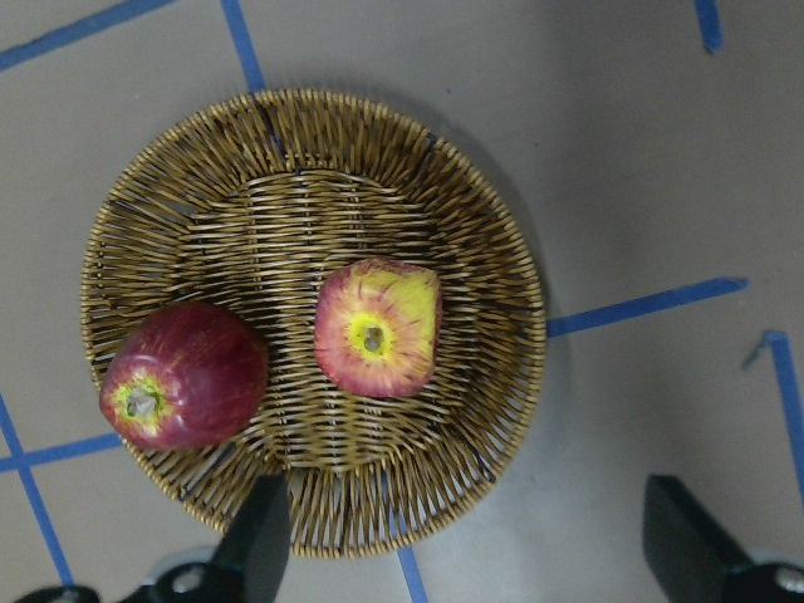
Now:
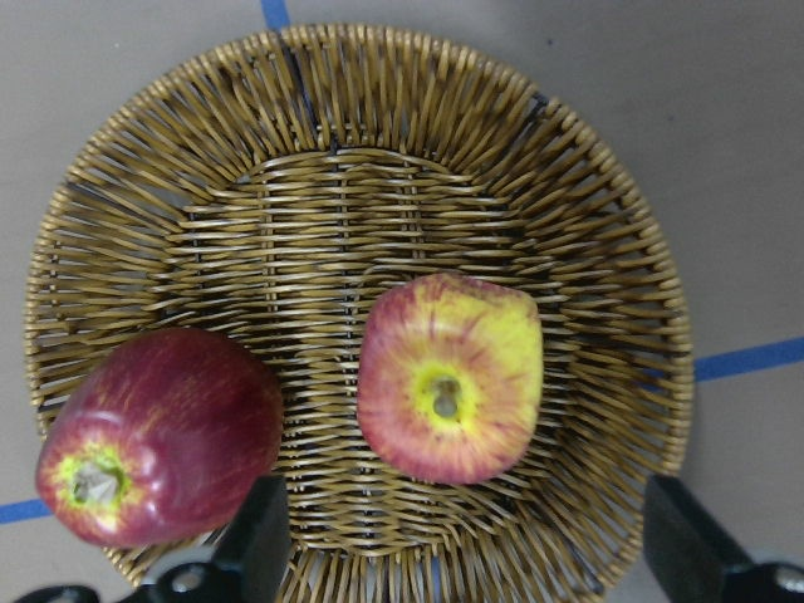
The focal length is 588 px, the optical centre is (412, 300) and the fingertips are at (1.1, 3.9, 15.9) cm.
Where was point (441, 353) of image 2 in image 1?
[366, 308]
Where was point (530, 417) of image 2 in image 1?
[427, 349]
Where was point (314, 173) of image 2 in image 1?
[285, 189]
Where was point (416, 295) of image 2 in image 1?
[351, 272]
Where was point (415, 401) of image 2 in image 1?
[352, 341]
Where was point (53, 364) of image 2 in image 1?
[101, 331]
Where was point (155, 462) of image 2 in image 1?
[180, 388]
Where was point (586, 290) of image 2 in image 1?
[479, 268]
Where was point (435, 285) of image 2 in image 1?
[365, 265]
